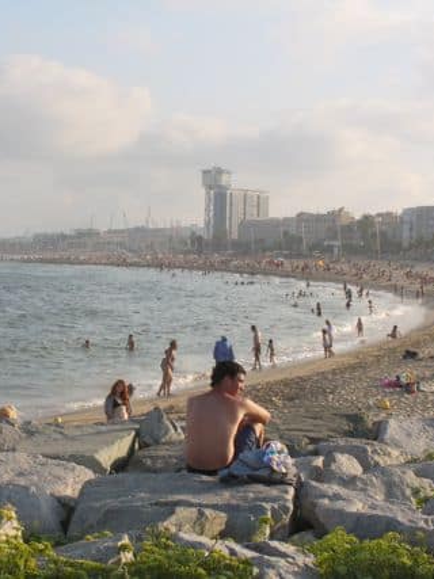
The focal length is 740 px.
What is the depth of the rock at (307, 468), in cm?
552.5
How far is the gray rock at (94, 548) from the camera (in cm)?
338.7
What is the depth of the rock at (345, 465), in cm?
573.4
